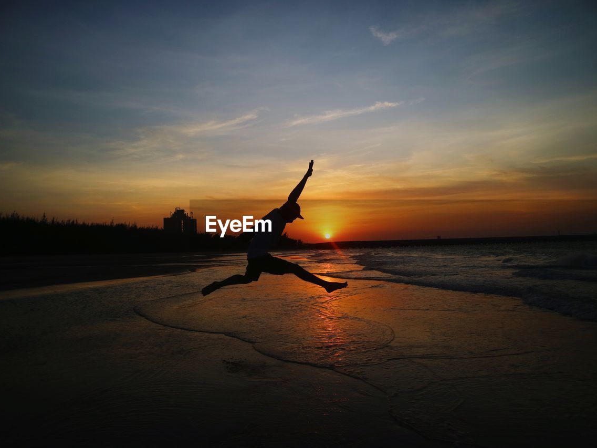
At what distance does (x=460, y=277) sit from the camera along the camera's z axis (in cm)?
1736

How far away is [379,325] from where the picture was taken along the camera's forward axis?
7.94 m

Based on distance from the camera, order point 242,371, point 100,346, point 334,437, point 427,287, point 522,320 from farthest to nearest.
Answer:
1. point 427,287
2. point 522,320
3. point 100,346
4. point 242,371
5. point 334,437

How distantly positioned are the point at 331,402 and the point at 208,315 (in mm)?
5497

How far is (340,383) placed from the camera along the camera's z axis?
481cm

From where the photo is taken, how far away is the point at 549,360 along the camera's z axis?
5602 millimetres

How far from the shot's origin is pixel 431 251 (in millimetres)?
54555

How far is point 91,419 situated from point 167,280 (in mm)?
12703

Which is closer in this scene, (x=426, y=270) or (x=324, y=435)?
(x=324, y=435)

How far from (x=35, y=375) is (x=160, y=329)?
2830 mm

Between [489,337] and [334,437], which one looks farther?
[489,337]

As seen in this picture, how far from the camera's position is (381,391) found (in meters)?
4.54

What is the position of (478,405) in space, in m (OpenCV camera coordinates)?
(1.88, 1.90, 4.13)

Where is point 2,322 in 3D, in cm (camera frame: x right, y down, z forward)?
(-608, 202, 789)

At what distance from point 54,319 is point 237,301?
455 centimetres

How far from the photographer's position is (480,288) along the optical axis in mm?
13303

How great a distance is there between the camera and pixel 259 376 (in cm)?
507

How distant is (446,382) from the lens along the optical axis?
4791 mm

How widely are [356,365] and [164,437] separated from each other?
286 centimetres

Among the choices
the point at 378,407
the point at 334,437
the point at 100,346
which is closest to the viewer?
the point at 334,437

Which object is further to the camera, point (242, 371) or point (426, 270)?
point (426, 270)

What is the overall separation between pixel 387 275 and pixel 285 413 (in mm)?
15955

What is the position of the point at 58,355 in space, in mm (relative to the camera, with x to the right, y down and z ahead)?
(-3633, 1992, 5833)
